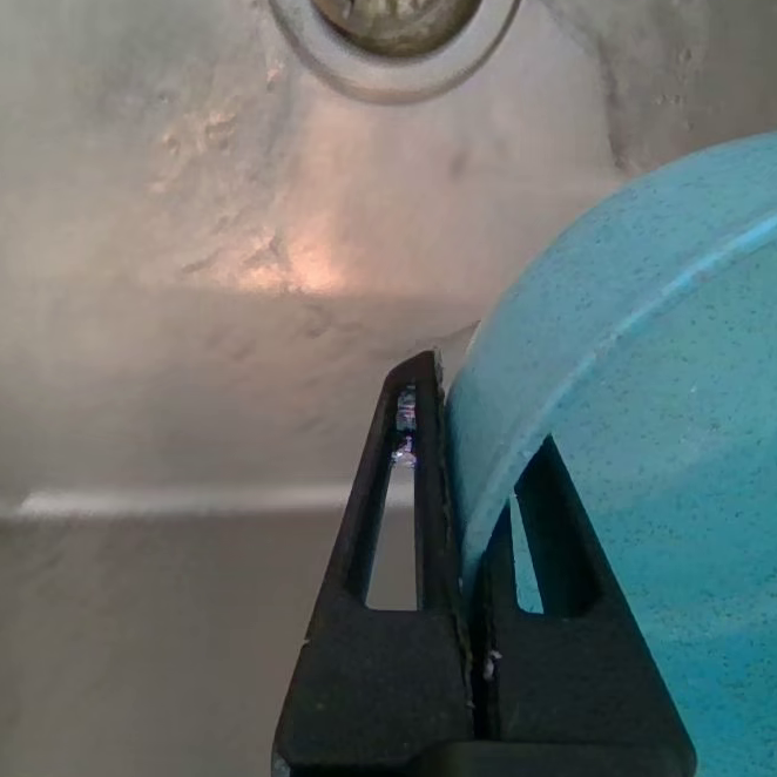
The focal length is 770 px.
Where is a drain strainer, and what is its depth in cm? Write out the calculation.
Position in the image: (392, 39)
Edge pixels: (291, 42), (498, 42)
Size in pixels = 498 - 291 = 207 px
True size: about 9.9 cm
Depth = focal length * true size / size in pixels = 770 * 9.9 / 207 = 36.8 cm
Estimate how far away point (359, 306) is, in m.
0.39
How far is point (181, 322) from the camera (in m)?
0.37
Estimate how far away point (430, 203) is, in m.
0.38
